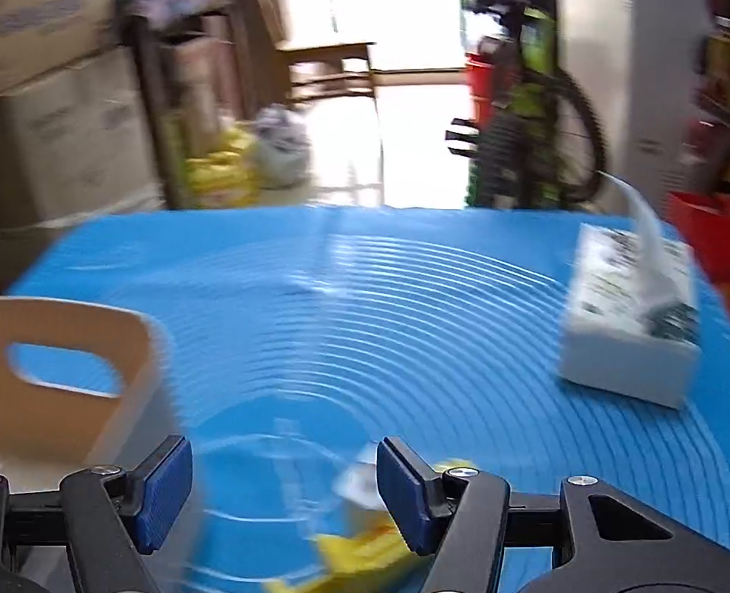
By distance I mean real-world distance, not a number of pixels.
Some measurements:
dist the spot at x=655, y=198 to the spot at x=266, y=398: 134.0 cm
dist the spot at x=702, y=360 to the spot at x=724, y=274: 62.4 cm
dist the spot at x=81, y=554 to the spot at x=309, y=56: 198.3 cm
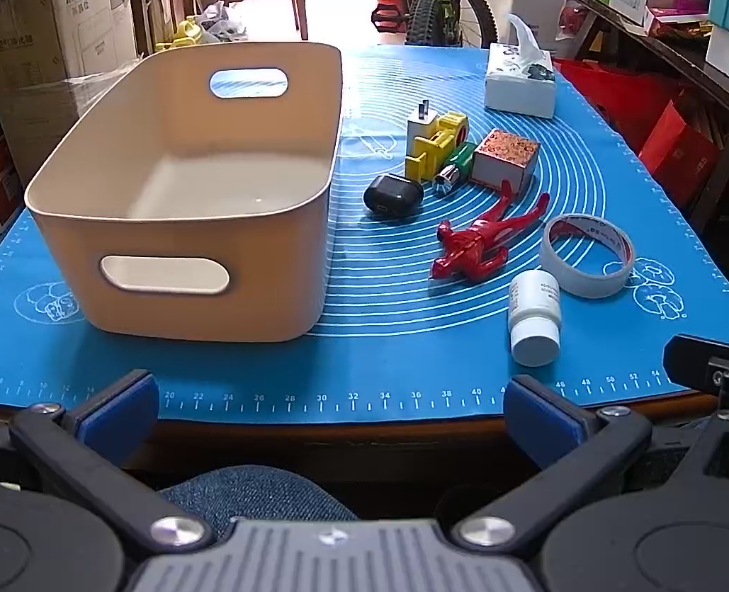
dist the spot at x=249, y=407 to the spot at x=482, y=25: 163.7 cm
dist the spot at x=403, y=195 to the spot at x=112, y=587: 43.1 cm
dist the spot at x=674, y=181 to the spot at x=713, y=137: 15.6 cm
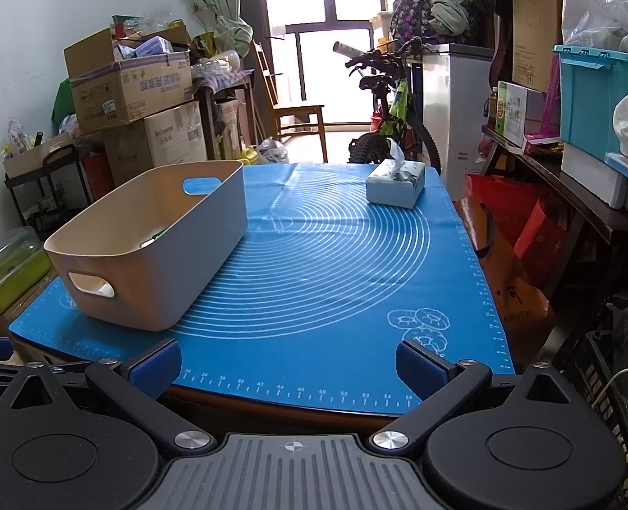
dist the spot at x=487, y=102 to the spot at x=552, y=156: 64.4 cm
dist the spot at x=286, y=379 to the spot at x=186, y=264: 17.8 cm
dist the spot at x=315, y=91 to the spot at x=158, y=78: 239.8 cm
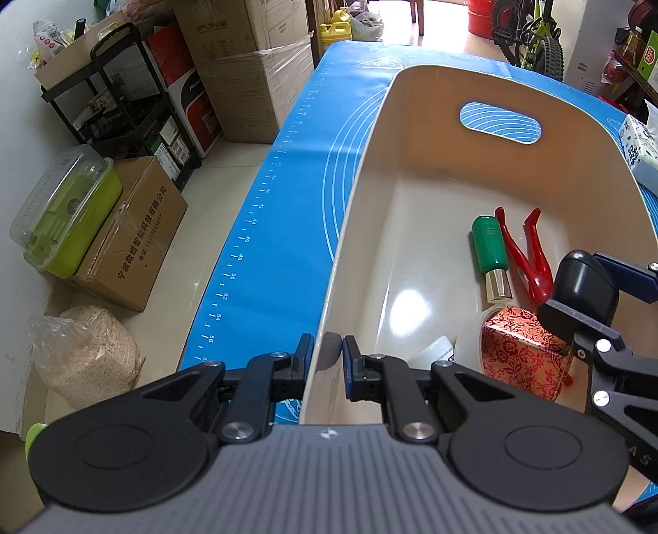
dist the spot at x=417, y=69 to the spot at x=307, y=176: 16.1 cm
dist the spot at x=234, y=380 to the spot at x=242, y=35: 90.6 cm
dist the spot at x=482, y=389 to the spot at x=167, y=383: 8.4 cm
